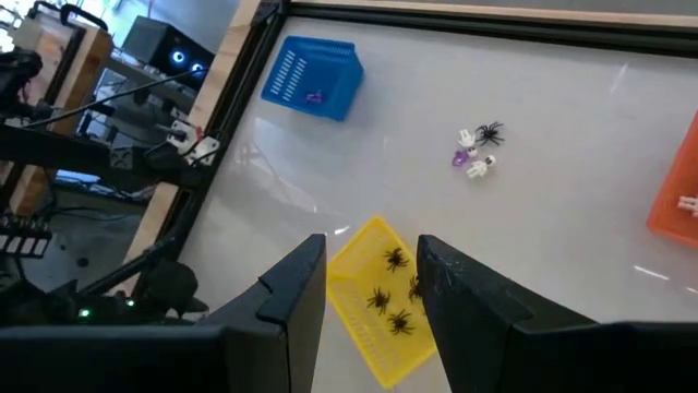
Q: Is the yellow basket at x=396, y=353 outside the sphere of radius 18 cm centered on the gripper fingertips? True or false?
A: True
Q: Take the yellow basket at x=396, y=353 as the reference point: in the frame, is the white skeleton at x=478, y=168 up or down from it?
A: Up
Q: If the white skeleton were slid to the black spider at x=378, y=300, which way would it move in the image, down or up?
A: Down
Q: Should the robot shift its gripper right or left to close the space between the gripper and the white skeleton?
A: Right
